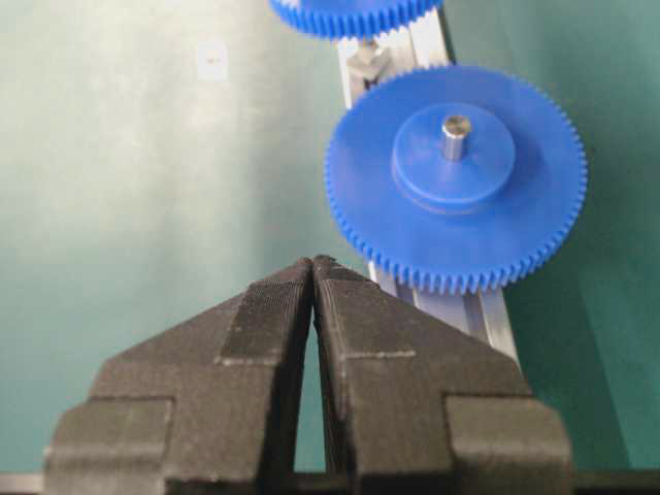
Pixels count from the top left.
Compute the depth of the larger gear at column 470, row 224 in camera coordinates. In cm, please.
29.8cm
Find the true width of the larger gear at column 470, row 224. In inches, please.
4.7in
